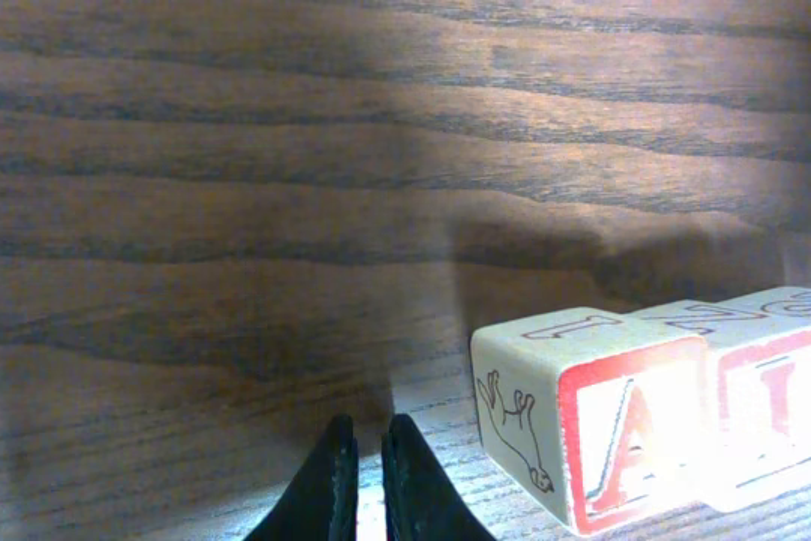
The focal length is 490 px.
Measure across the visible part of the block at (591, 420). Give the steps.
Physical span ≈ 3.9 cm
Edge pixels: (479, 423), (700, 418)
Span in pixels = √((700 - 479)² + (423 - 418)²) = 221 px
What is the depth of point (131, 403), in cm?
8.6
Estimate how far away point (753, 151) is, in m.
0.12
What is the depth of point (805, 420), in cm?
8.8
